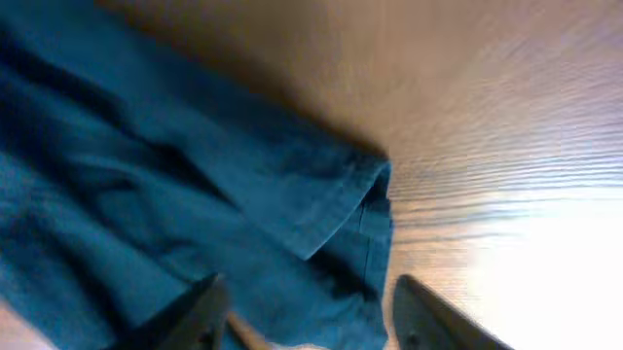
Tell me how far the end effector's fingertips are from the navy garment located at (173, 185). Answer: Roughly 147 millimetres.
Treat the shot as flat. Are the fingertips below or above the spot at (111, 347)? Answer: Above.
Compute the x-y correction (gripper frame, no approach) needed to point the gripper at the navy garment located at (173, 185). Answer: 90 millimetres to the left, 22 millimetres down.
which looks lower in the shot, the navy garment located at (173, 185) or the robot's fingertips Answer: The robot's fingertips.
